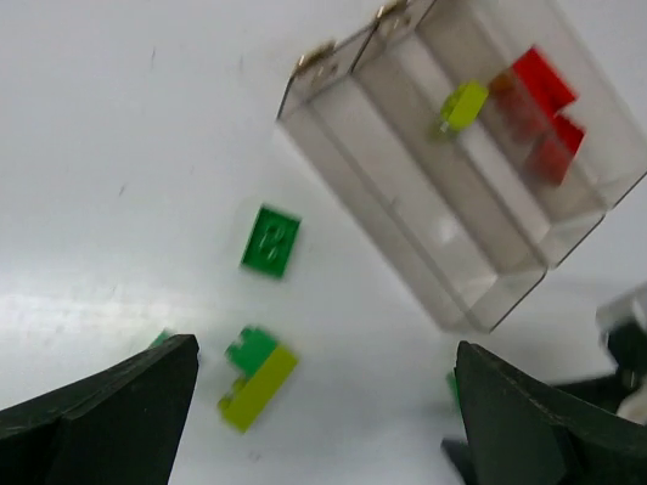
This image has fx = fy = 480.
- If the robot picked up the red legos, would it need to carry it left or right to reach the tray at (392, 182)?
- left
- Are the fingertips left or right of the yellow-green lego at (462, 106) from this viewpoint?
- left
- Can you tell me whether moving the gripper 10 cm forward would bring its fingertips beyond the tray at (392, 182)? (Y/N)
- N
